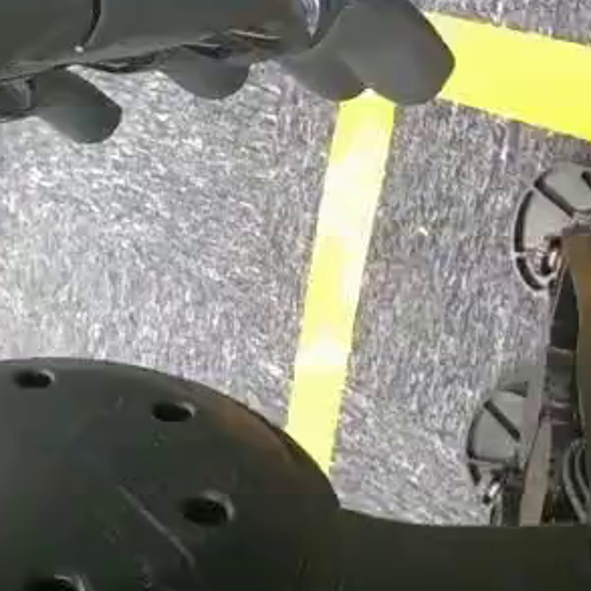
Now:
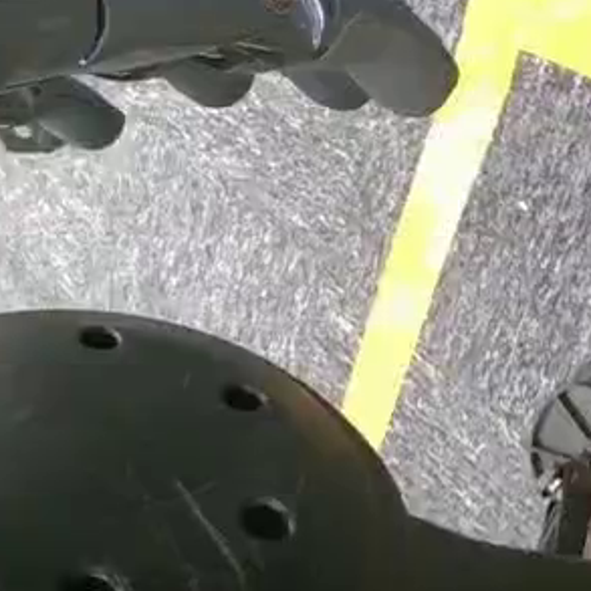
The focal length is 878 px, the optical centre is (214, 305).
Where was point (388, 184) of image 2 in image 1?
[295, 228]
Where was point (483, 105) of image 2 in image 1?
[371, 142]
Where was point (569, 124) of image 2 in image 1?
[453, 149]
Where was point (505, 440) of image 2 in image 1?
[442, 457]
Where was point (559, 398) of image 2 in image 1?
[485, 407]
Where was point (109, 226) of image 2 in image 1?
[31, 308]
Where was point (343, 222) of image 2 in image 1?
[259, 271]
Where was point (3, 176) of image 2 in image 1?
out of view
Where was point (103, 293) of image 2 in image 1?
hidden
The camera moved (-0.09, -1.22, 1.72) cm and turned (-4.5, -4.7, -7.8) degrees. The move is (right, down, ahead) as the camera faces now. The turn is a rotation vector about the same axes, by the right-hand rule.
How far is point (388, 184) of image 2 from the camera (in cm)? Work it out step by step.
Same point in image 1: (295, 228)
Lens distortion: small
With the camera's turn undone = (295, 228) rotated by (4.5, 4.7, 7.8) degrees = (384, 174)
Disparity in y = 174 - 184 = -10 px
Pixels from centre = 174 - 305 = -131 px
Depth = (focal length · move down - pixels from centre · move ahead) / disparity = (878 · (-1.22) - (-131) · 1.72) / (-10) = (-1071.16 - (-225.32)) / (-10) = -845.84 / (-10) = 84.6 cm
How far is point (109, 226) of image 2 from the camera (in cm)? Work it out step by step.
Same point in image 1: (31, 308)
Lens distortion: small
With the camera's turn undone = (31, 308) rotated by (4.5, 4.7, 7.8) degrees = (110, 220)
Disparity in y = 220 - 226 = -6 px, too small to triangulate
Depth by eye ≈ 134.0 cm
